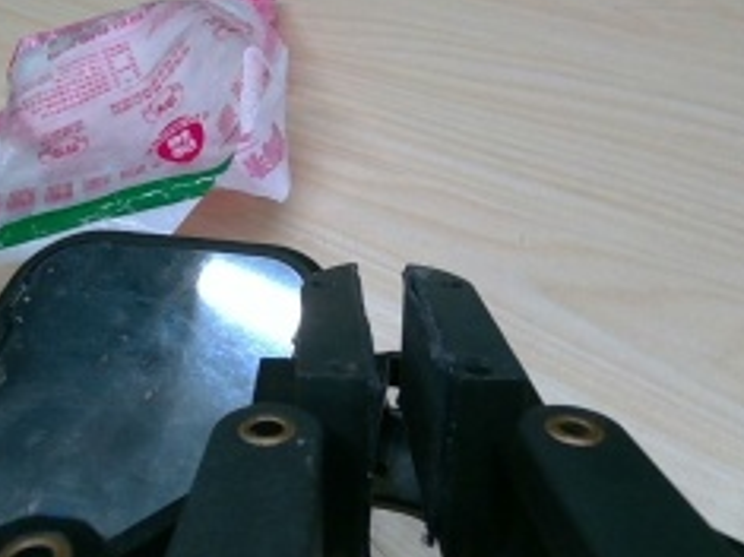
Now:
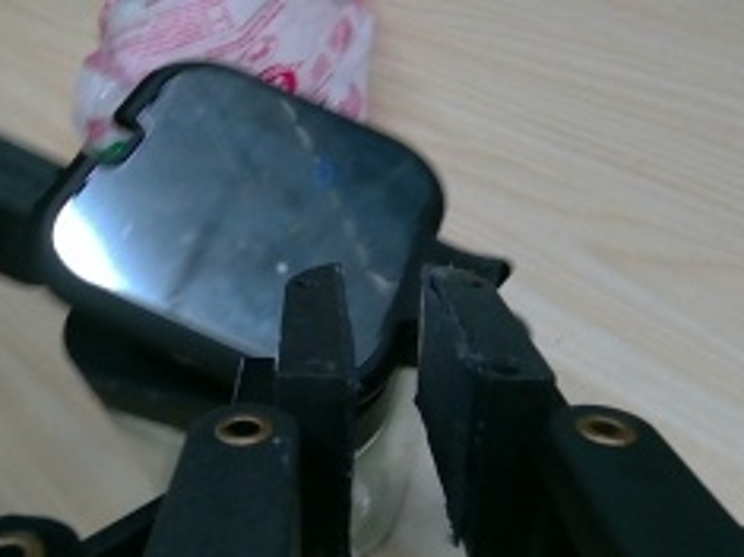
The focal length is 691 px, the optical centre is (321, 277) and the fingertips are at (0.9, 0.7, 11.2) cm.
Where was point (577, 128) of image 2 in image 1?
[517, 149]
